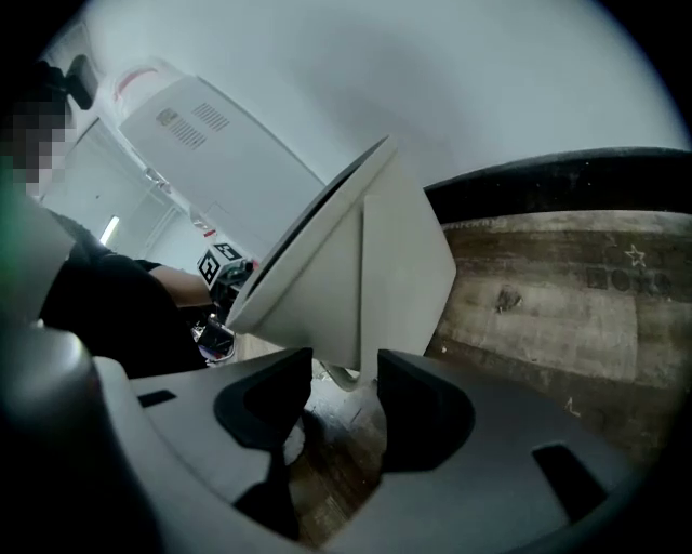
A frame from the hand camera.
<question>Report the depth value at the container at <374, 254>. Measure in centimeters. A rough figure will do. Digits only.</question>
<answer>12</answer>
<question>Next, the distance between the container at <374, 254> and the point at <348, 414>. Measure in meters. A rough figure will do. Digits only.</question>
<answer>0.26</answer>
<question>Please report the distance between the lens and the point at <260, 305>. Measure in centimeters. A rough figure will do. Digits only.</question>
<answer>8</answer>
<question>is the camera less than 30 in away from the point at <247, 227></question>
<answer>Yes.</answer>
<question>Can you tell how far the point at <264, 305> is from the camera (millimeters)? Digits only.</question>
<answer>84</answer>
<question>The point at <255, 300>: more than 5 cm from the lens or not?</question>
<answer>Yes.</answer>
